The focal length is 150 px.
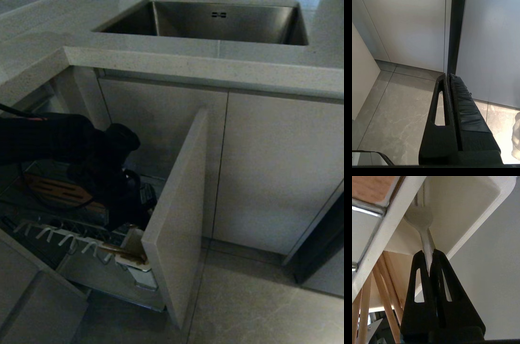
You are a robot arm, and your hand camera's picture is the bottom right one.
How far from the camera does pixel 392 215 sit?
0.088 meters

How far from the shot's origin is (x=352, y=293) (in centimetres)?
12.1

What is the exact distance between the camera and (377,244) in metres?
0.097

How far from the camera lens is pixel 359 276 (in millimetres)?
111

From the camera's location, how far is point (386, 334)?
44.0 centimetres

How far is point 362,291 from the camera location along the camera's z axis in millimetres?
130

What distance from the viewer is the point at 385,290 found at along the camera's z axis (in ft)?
0.527

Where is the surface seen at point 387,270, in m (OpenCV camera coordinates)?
(-0.056, 0.012, 0.172)

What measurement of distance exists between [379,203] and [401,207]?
0.012 meters

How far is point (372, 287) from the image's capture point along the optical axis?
162mm

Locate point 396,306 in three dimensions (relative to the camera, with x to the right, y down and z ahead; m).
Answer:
(-0.044, 0.051, 0.165)

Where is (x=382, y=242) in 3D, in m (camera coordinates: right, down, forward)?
(-0.036, -0.012, 0.098)

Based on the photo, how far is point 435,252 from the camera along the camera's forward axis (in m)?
0.123
